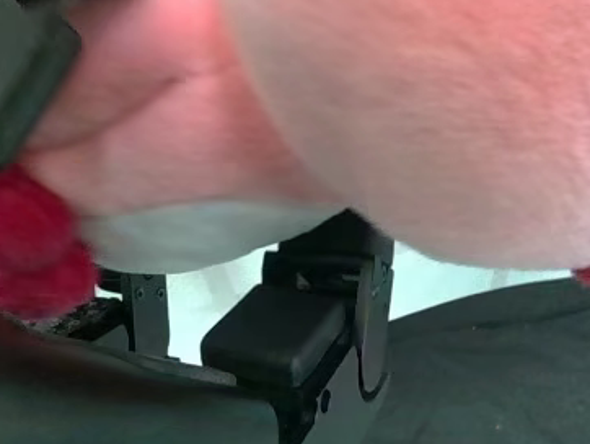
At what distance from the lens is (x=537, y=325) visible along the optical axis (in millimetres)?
731

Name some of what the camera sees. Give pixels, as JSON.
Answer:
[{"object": "doll", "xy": [502, 64]}]

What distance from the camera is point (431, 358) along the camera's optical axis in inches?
28.34

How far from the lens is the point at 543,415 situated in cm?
68.0

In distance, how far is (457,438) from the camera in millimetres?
674

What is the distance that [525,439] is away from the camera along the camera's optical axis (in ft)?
2.19

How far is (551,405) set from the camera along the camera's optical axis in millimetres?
685

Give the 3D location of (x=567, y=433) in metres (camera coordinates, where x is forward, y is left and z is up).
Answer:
(0.669, -0.289, -0.224)

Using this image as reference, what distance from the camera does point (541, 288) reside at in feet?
2.43

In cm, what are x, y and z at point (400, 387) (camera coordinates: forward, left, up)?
(70.4, -11.6, -18.3)

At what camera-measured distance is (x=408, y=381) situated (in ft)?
2.32
